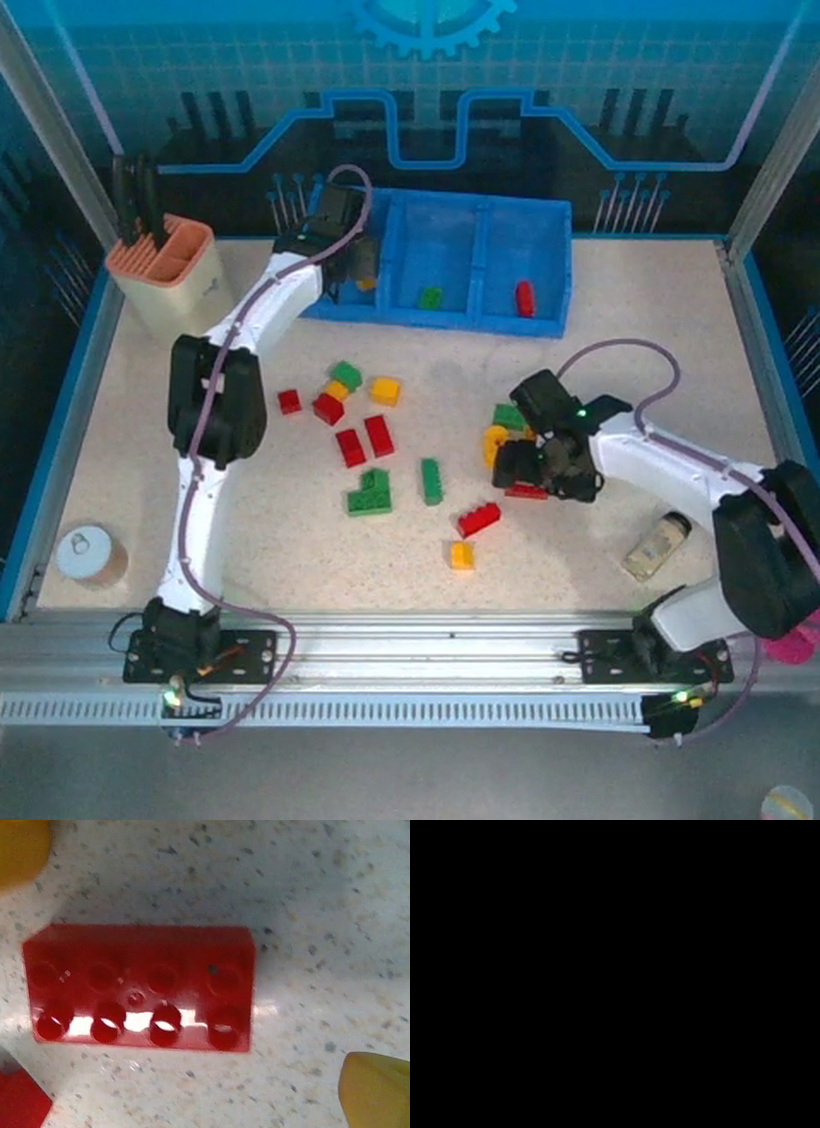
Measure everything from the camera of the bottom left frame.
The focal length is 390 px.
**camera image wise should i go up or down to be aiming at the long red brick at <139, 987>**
up

